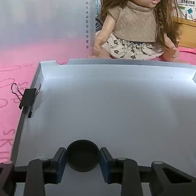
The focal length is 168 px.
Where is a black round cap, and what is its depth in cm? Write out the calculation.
Location: (82, 157)
Edge pixels: (82, 139), (82, 172)
Apparent span = 172 - 139 = 33 px
Actual span ~ 3.3 cm
Distance from the camera = focal length * actual span / apparent span = 168 * 3.3 / 33 = 16.8 cm
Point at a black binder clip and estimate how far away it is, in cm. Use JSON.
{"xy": [28, 103], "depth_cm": 18.5}
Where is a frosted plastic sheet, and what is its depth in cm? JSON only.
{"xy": [40, 8], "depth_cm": 28.0}
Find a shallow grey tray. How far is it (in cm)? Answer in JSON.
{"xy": [130, 109], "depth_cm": 22.2}
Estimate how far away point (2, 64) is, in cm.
32.2
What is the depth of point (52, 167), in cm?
9.9
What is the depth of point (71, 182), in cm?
15.4
